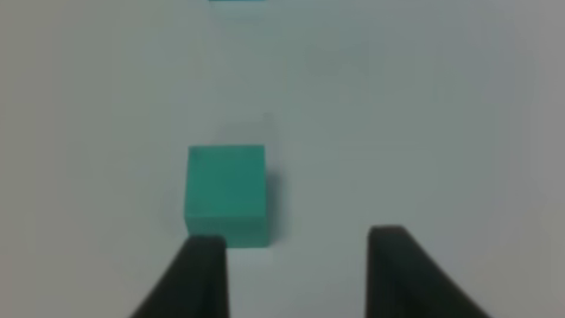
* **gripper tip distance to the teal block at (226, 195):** 0.235m
